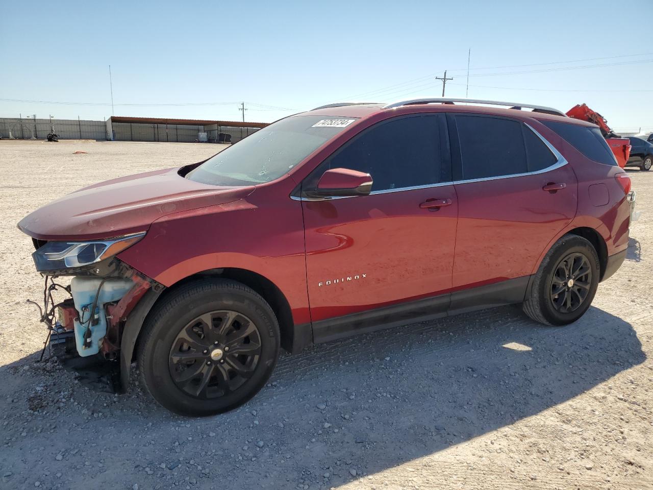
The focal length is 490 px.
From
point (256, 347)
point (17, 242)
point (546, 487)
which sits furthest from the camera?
point (17, 242)

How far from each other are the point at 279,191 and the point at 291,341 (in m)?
0.98

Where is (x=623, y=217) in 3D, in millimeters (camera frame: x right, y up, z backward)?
(2757, 258, -4508)

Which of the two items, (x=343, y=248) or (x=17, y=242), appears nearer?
(x=343, y=248)

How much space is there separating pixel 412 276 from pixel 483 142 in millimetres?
1264

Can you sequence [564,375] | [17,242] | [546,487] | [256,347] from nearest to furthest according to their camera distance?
[546,487], [256,347], [564,375], [17,242]

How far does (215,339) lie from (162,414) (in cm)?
62

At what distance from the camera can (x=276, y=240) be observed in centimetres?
294

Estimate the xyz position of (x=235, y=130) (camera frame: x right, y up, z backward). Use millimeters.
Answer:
(-11826, 14874, -63000)

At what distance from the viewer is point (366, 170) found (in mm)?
3291

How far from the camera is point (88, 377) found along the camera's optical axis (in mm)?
2818

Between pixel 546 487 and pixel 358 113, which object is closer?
pixel 546 487

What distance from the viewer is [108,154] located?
27141 millimetres

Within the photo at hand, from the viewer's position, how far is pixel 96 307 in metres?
2.70

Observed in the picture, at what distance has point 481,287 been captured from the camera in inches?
152

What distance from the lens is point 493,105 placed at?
4035mm

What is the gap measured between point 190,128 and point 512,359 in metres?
64.3

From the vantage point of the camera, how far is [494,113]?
3941 mm

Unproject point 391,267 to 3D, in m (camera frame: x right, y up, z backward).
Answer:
(0.44, -0.15, -3.34)

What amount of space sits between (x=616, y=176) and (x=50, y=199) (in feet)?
33.4

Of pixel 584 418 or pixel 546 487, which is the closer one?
pixel 546 487

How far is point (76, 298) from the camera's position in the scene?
8.79ft

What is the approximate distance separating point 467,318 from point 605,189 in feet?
5.56
